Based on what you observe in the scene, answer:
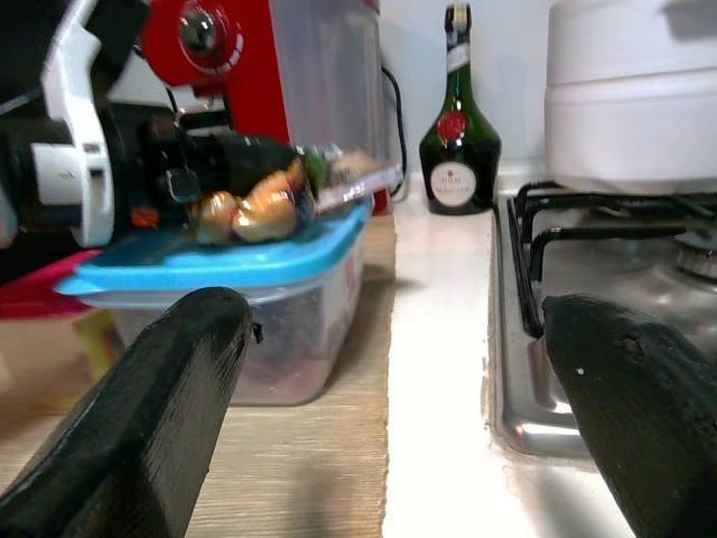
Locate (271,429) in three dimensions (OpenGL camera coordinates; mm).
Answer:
(-38, -73, -198)

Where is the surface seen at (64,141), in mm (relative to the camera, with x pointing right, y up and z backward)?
(-118, 49, -181)

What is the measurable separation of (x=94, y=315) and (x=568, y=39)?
1.373 feet

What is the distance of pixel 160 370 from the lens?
0.064 m

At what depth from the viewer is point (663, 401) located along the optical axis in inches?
2.52

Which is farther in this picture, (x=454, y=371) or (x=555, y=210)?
(x=555, y=210)

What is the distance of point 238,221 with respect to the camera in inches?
8.34

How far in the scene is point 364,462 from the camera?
0.177 m

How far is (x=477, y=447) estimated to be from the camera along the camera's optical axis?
183 mm

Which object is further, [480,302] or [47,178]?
[480,302]

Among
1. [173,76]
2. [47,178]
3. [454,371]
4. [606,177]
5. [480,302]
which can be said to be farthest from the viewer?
[173,76]

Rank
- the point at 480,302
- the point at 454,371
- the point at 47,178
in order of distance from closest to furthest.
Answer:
1. the point at 47,178
2. the point at 454,371
3. the point at 480,302

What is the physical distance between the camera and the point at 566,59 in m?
0.398

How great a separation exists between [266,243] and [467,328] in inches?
5.21

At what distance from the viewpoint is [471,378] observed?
225mm

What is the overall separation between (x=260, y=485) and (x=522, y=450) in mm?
103

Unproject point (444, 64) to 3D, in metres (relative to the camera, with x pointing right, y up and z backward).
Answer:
(0.117, 0.268, -0.603)

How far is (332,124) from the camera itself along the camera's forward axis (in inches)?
19.13

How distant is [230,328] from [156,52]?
0.511 meters

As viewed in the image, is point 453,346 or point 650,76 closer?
point 453,346

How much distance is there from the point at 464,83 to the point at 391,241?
9.06 inches

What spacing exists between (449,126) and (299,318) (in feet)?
1.319

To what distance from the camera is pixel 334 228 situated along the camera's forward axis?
0.763 ft
